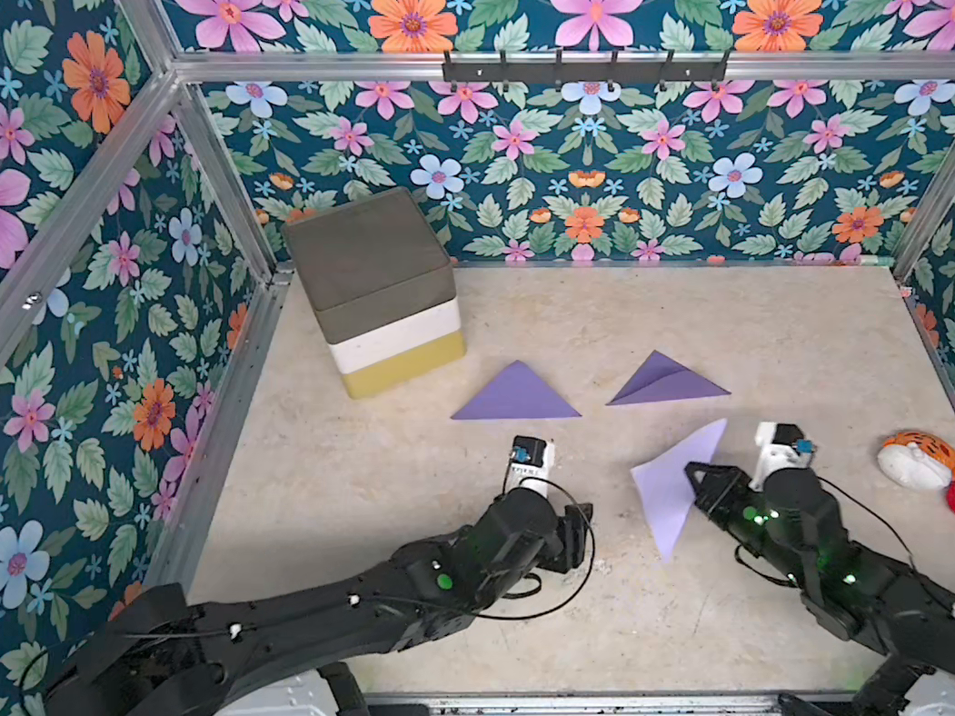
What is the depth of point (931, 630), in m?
0.553
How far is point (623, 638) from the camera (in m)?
0.827
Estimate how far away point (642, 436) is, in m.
1.018
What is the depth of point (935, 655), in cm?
55.6
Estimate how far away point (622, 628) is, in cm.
83.3
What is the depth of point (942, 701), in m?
0.615
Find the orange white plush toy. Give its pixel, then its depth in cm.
(914, 459), 90.7 cm
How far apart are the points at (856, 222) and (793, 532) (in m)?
0.743
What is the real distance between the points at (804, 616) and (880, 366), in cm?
44.6
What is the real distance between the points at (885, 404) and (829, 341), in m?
0.135
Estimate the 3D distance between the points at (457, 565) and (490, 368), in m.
0.471
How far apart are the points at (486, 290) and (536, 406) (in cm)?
26.6
